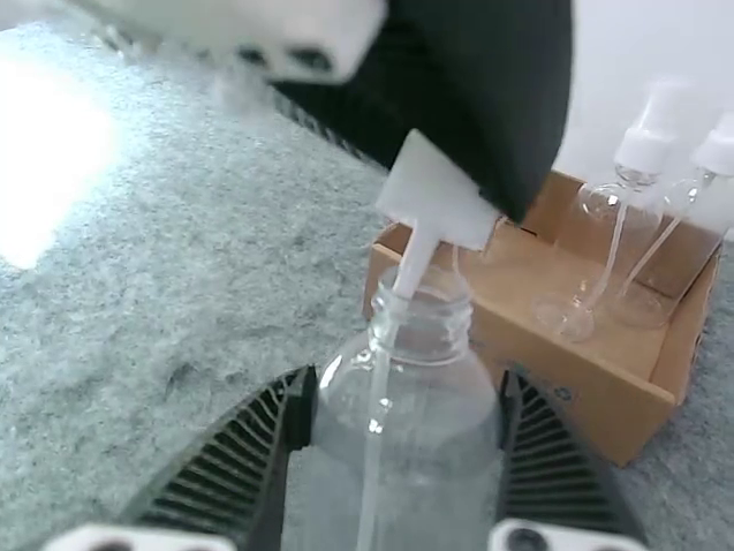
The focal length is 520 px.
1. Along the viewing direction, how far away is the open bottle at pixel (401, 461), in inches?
The distance from the camera to the open bottle at pixel (401, 461) is 4.5 inches.
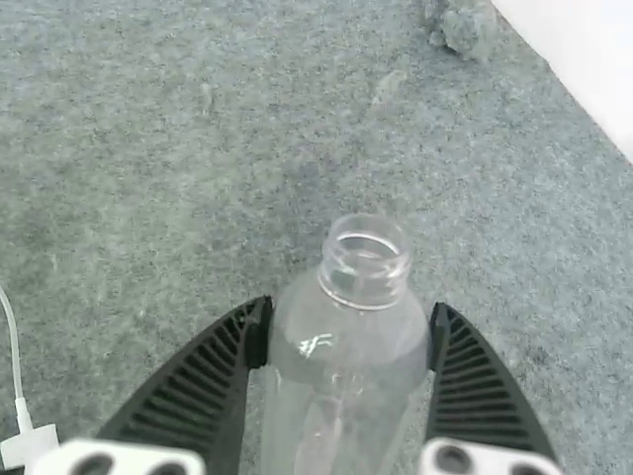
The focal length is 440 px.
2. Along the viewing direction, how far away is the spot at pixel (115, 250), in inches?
The distance from the camera to the spot at pixel (115, 250) is 10.4 inches.
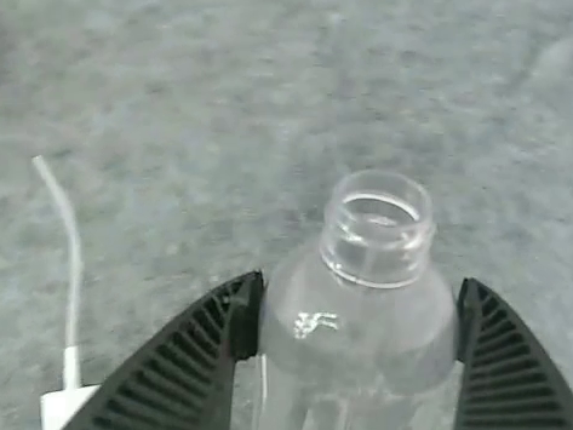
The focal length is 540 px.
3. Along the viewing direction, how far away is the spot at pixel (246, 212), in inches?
The distance from the camera to the spot at pixel (246, 212) is 11.1 inches.
